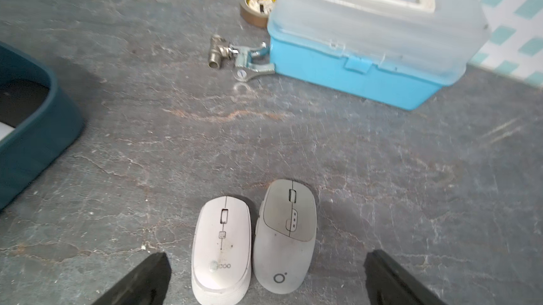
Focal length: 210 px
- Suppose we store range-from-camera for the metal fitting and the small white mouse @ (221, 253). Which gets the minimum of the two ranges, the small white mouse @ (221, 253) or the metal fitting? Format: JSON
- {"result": "the small white mouse"}
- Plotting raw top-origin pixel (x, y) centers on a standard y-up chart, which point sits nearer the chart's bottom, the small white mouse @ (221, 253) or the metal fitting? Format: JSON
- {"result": "the metal fitting"}
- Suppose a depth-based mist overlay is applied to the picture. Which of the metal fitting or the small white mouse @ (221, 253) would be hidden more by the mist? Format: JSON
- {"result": "the metal fitting"}
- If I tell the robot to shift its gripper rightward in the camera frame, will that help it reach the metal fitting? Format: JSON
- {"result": "no"}
